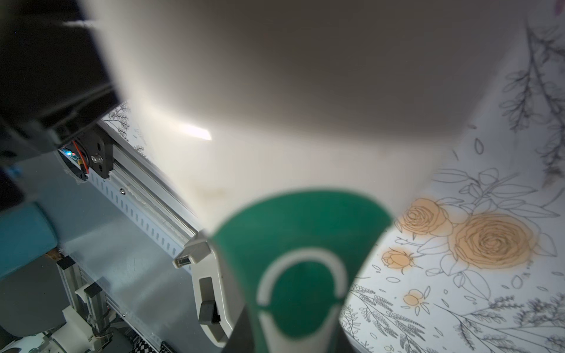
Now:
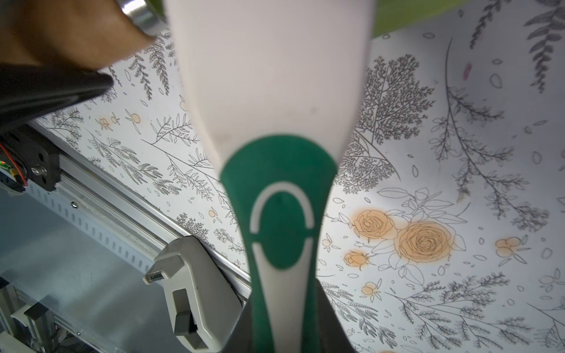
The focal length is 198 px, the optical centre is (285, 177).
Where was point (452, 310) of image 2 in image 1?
[533, 339]
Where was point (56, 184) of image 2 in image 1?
[110, 172]
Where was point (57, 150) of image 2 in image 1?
[111, 141]
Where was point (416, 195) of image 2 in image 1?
[480, 178]
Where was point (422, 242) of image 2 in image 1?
[488, 241]
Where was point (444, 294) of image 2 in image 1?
[521, 315]
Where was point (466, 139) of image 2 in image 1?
[558, 99]
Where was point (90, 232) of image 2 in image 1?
[134, 218]
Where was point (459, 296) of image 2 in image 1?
[545, 320]
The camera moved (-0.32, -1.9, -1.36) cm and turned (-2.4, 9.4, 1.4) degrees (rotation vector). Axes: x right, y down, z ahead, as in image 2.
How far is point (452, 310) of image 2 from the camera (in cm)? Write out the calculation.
In image 1: (533, 339)
Lens distortion: small, but non-square pixels can throw off triangulation
Depth by eye ≈ 17.8 cm
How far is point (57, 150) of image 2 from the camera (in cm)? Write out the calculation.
In image 1: (111, 141)
Lens distortion: small
With the camera's turn undone = (111, 141) rotated by (2.4, -9.4, -1.4) degrees = (40, 130)
Shift in y = 130 − 150 = -20 px
Pixels from centre = 130 − 177 = -47 px
Depth = (focal length × move down − pixels from centre × move ahead) / shift = (198 × (-1.9) − (-47) × (-1.36)) / (-20) = (-376.2 − 63.92) / (-20) = -440.12 / (-20) = 22.0 cm
